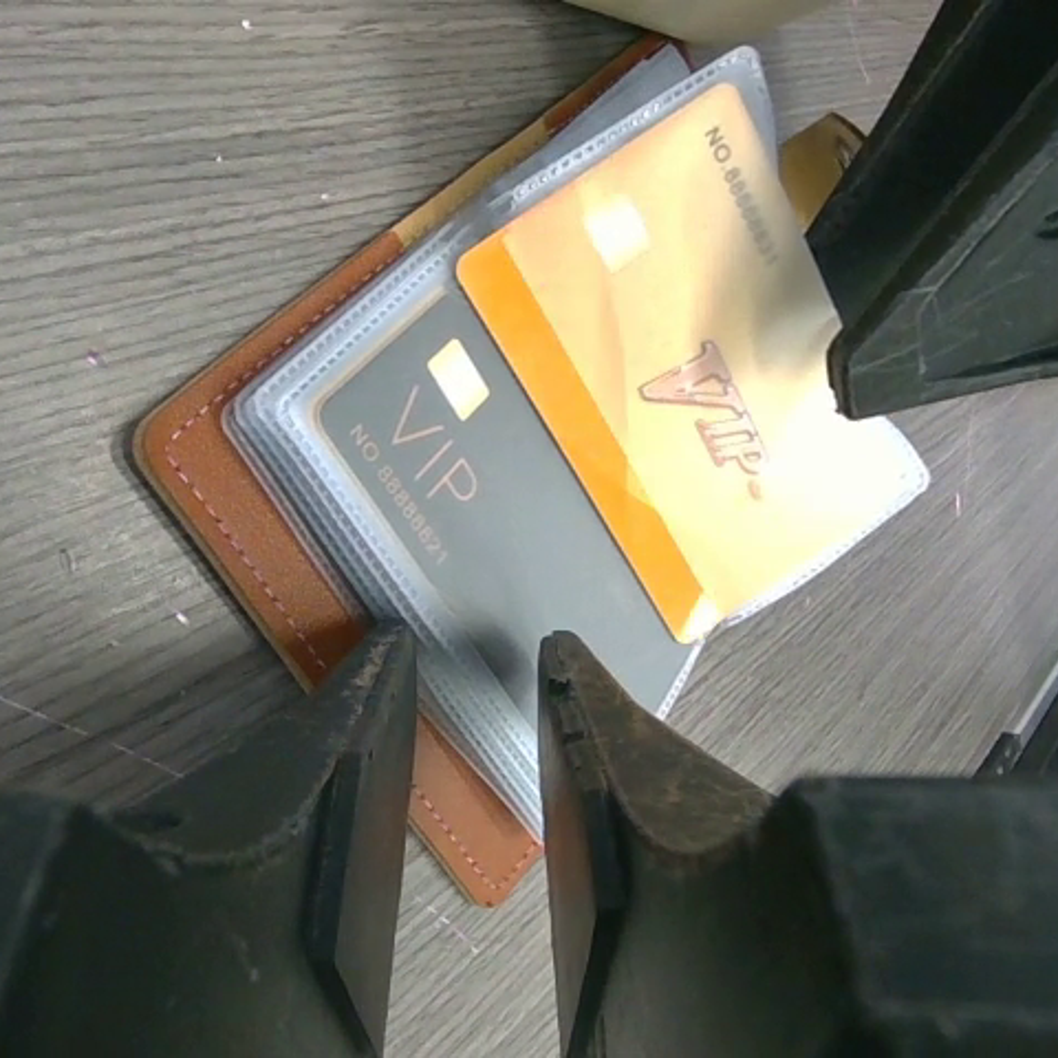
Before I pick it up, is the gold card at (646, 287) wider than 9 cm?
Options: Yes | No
No
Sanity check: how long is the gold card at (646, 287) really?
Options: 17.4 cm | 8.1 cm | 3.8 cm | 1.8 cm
8.1 cm
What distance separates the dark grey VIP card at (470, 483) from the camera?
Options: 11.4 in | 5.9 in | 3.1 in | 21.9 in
5.9 in
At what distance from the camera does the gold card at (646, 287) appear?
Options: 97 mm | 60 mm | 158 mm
158 mm
